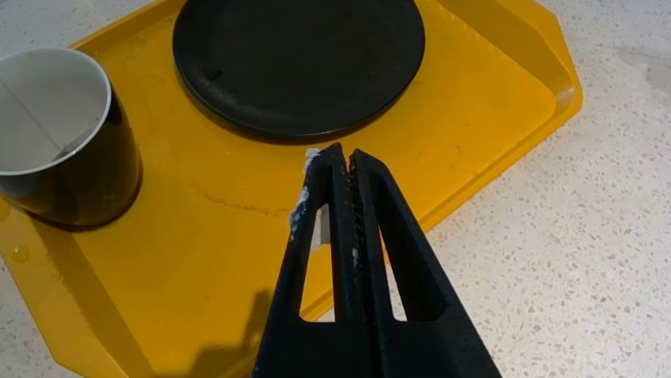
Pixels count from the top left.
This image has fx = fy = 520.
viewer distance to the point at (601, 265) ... 14 inches
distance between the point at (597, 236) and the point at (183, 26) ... 14 inches
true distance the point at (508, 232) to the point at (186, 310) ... 9 inches
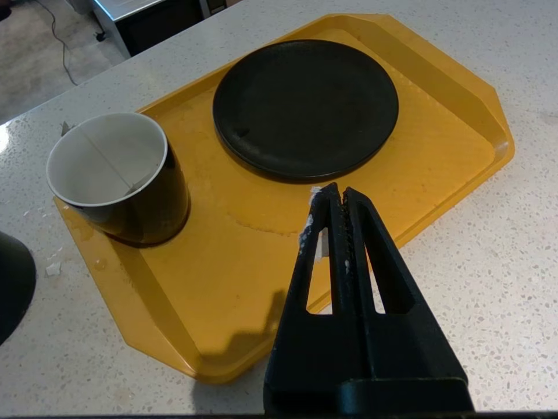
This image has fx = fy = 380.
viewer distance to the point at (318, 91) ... 17 inches
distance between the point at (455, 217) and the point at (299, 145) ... 7 inches
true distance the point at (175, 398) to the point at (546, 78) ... 21 inches
